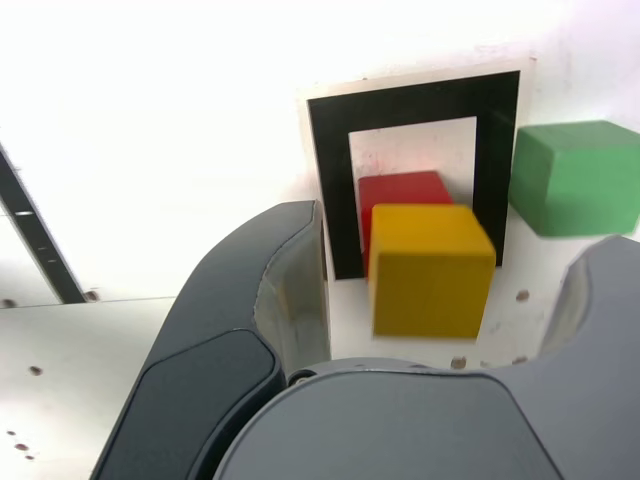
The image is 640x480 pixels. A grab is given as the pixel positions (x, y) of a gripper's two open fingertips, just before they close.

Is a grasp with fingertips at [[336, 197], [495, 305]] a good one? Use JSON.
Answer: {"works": true}

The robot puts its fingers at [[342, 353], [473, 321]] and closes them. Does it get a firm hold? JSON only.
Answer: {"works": false, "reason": "misses"}

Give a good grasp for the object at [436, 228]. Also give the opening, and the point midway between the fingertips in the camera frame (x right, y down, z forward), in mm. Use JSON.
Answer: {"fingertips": [[346, 274], [497, 231]], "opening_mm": 65, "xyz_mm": [43, 6, 167]}

